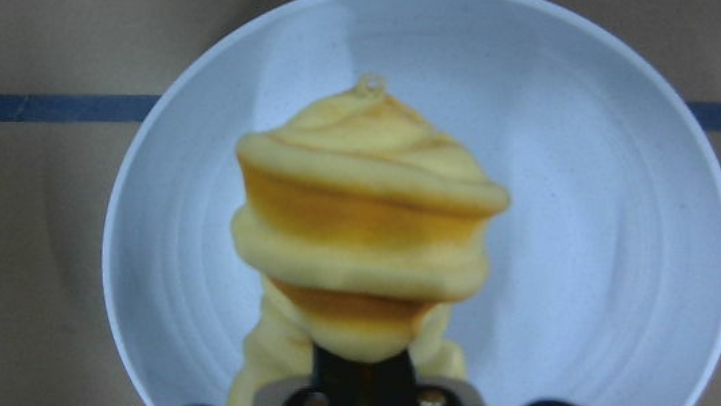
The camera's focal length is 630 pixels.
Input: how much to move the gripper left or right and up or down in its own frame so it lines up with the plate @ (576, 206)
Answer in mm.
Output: 80 millimeters to the right, 23 millimeters up
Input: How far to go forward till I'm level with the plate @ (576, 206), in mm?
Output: 59 millimeters
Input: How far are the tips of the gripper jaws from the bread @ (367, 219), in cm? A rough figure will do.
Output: 5 centimeters
